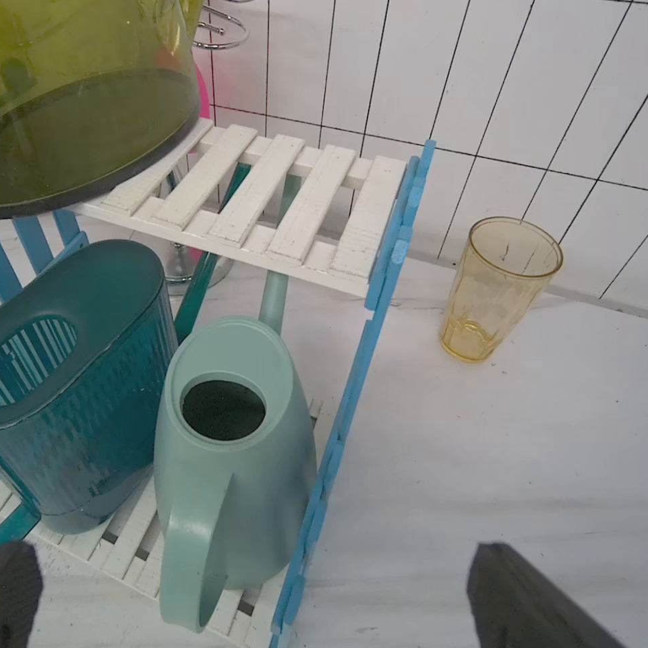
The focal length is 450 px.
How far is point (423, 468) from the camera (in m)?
0.44
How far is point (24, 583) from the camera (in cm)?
8.9
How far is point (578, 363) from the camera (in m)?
0.52
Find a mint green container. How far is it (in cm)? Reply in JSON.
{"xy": [234, 448], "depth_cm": 25.6}
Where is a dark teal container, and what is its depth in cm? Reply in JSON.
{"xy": [58, 378], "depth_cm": 27.2}
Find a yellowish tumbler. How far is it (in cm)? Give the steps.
Pixel: (499, 288)
Opposite edges: (457, 264), (526, 313)
Span in the image = sqrt((526 - 457)^2 + (313 - 264)^2) = 85 px
True span ≈ 8.1 cm
Distance = focal length * true span / span in the image = 450 * 8.1 / 85 = 42.9 cm
